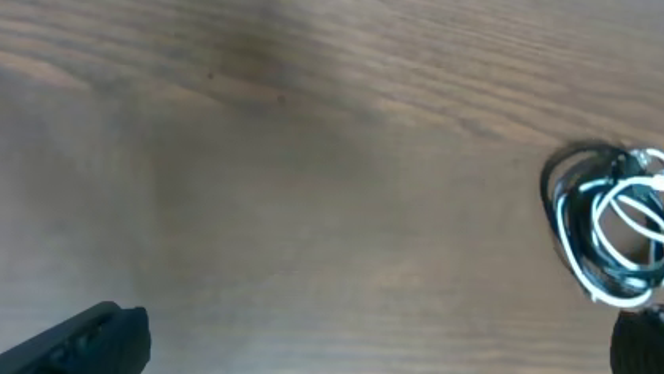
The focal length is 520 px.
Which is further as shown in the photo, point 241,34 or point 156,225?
point 241,34

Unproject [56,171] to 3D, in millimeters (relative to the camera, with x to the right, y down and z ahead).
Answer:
(-148, -9, 293)

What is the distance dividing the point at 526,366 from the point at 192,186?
244mm

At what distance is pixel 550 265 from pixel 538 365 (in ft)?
0.226

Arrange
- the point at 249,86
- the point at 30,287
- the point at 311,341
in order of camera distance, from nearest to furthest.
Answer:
the point at 30,287
the point at 311,341
the point at 249,86

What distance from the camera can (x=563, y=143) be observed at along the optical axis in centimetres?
38.9

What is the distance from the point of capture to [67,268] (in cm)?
28.4

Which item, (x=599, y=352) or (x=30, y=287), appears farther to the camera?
(x=599, y=352)

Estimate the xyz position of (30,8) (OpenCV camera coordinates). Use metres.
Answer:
(-0.173, -0.104, 0.308)

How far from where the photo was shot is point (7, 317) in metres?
0.273

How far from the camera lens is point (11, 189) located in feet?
0.937

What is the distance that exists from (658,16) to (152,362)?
50.9 cm

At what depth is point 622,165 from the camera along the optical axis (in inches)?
14.95

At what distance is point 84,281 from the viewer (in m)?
0.284

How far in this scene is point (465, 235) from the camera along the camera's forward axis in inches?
13.70

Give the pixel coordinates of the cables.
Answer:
(618, 224)

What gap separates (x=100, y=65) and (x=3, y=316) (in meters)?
0.142

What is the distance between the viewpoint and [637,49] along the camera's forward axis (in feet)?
1.431
